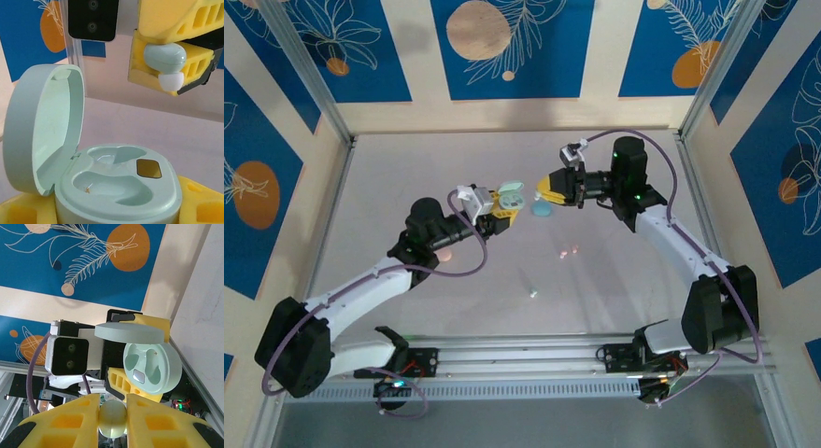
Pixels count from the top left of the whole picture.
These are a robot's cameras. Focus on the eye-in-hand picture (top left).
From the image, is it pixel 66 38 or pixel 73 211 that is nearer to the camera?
pixel 73 211

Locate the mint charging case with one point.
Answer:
(119, 192)

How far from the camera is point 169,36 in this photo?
0.107 meters

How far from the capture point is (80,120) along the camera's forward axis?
0.108 m

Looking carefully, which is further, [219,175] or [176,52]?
[219,175]

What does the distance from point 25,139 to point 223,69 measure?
0.685 m

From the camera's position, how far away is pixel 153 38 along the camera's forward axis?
10.8cm

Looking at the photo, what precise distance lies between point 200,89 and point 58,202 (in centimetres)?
69.9

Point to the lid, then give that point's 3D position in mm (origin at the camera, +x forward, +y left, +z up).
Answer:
(44,124), at (83, 24, -4)

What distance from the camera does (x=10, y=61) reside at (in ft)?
2.068

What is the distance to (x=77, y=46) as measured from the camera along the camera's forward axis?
82.4 centimetres

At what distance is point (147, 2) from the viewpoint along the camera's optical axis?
11.2 cm

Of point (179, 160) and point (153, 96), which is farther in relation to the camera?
point (153, 96)

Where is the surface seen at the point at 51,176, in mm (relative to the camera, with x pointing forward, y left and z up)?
(79, 20, -22)

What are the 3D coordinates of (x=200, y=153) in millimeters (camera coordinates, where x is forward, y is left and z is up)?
(527, -202, -95)

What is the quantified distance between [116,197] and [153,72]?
68 millimetres

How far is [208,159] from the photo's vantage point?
508 mm

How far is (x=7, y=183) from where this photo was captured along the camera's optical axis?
486 mm

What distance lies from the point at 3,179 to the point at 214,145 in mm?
479
